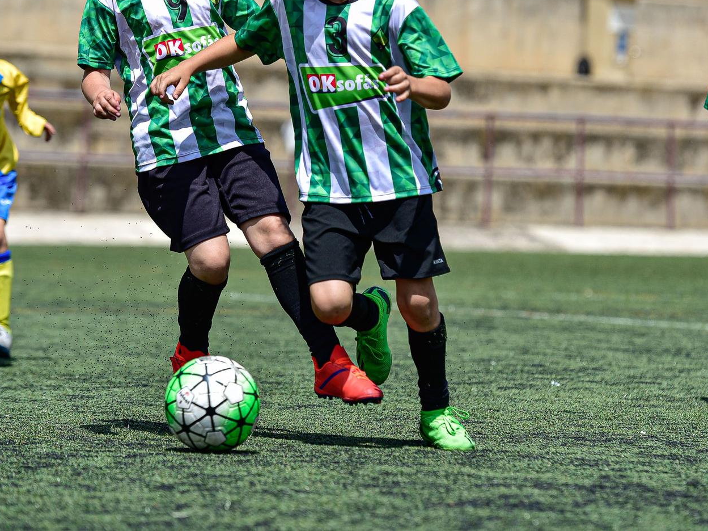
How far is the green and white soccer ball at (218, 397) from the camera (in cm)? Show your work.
Endpoints: (164, 403), (260, 403)
Actual span ~ 26.0 cm
Span in pixels = 260 - 164 = 96 px
Focal length ~ 2790 px
Depth = focal length * actual span / span in pixels = 2790 * 26.0 / 96 = 755.6 cm
